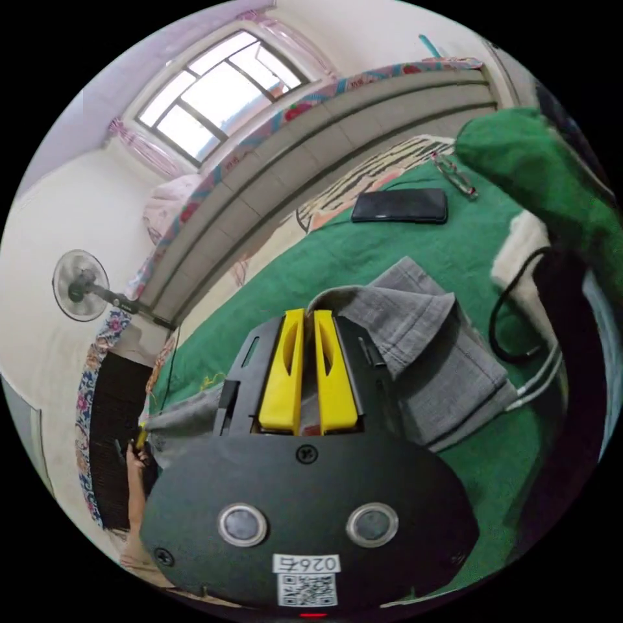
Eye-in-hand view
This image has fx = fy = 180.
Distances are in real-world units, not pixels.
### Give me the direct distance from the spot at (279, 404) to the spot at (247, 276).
46.0 cm

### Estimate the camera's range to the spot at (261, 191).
75.0 cm

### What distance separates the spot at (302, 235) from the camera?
38.5 cm

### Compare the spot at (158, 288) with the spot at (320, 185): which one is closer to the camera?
the spot at (320, 185)

